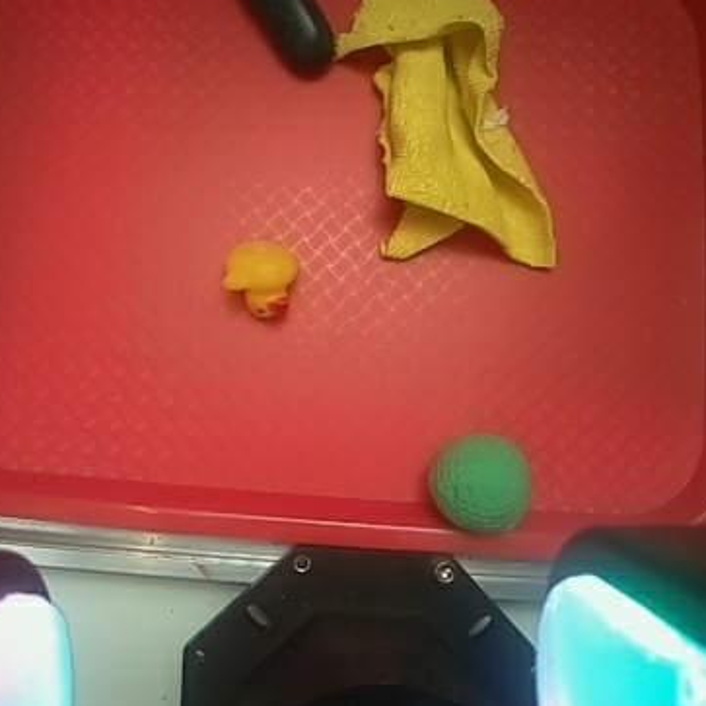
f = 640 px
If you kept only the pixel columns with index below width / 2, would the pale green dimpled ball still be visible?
no
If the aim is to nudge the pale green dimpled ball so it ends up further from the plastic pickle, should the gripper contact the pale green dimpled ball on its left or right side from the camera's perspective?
left
